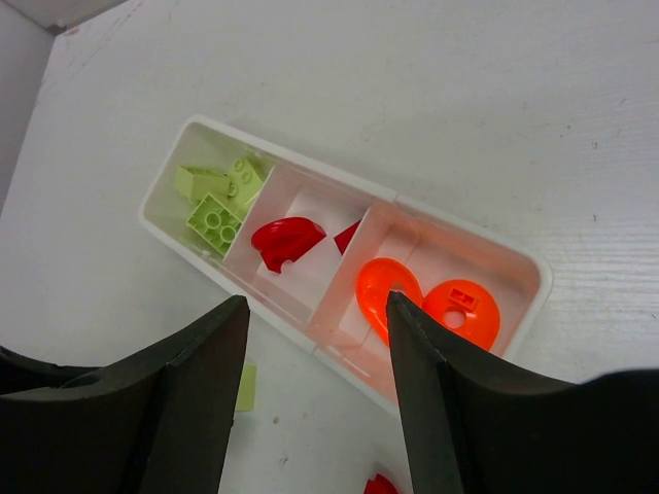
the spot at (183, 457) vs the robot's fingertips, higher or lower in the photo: lower
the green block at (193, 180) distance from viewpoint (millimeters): 305
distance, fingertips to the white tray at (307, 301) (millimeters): 149
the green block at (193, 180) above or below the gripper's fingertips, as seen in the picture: above
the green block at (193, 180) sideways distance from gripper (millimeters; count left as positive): +98
